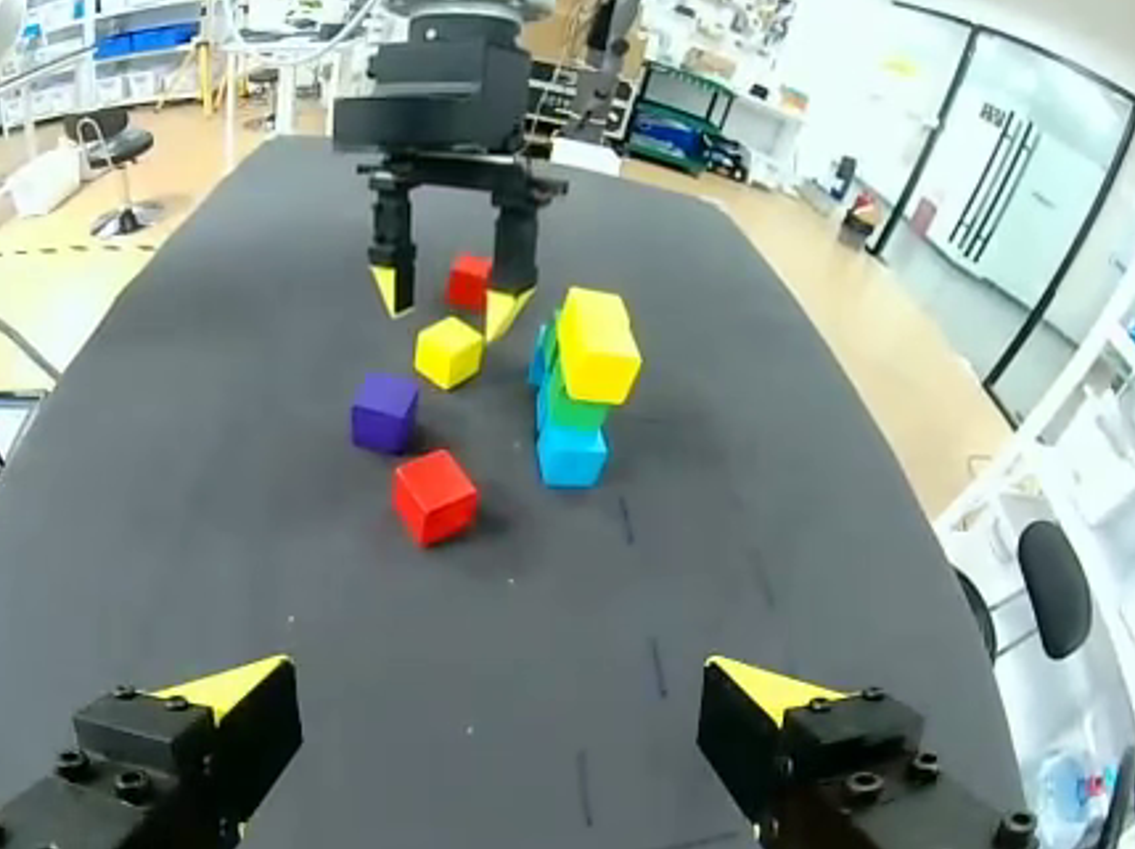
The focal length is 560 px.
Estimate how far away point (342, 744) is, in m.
0.20
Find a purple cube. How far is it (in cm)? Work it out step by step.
Pixel: (382, 416)
Edge pixels: (380, 450), (387, 376)
Apparent span = sqrt((387 - 380)^2 + (450 - 376)^2) = 74 px
True span: about 4.1 cm
Distance = focal length * true span / apparent span = 560 * 4.1 / 74 = 31.0 cm
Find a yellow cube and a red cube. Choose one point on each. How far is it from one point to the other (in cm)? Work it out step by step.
Yellow cube: pixel (445, 350), depth: about 33.5 cm
Red cube: pixel (435, 495), depth: about 26.1 cm
Gap in the image plane: about 8.6 cm
Depth gap = 33.5 - 26.1 = 7.4 cm
Total distance = sqrt(gap in the image plane^2 + depth gap^2) = sqrt(8.6^2 + 7.4^2) = 11.3 cm
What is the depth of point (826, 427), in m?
0.43
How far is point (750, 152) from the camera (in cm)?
372.3
